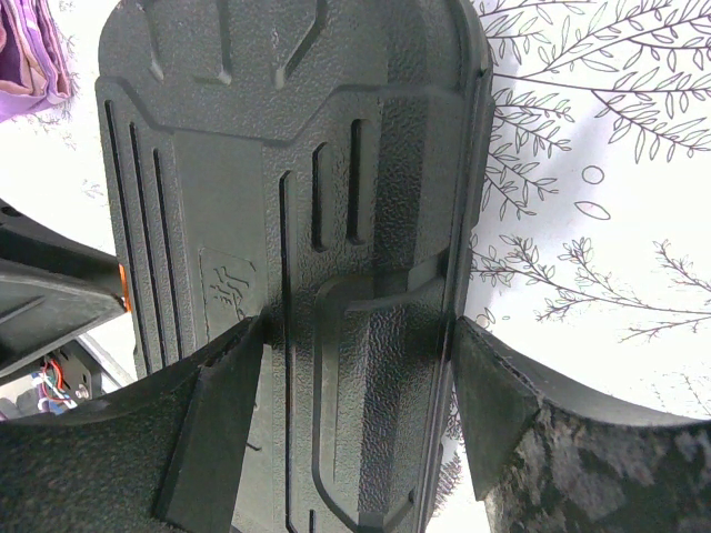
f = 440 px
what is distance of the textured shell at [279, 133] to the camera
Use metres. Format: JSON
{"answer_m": 0.116}
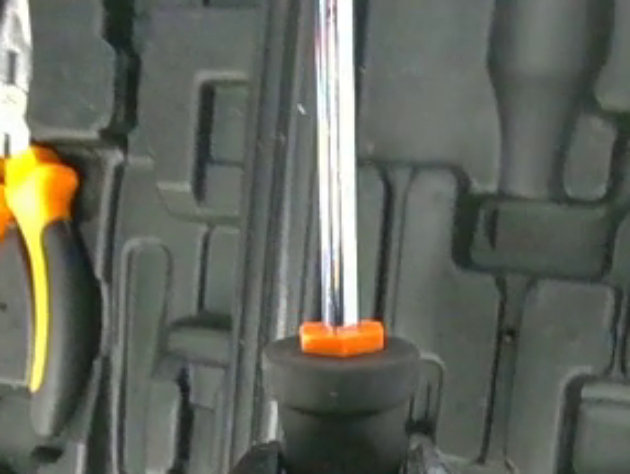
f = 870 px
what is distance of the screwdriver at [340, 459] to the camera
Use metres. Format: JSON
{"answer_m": 0.127}
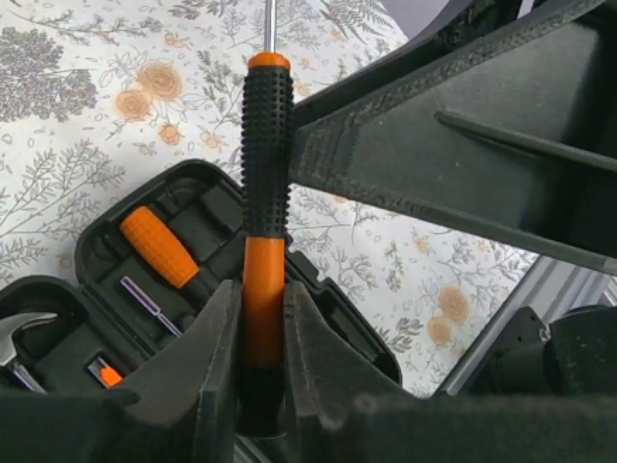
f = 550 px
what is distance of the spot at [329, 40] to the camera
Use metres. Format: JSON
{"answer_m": 0.633}
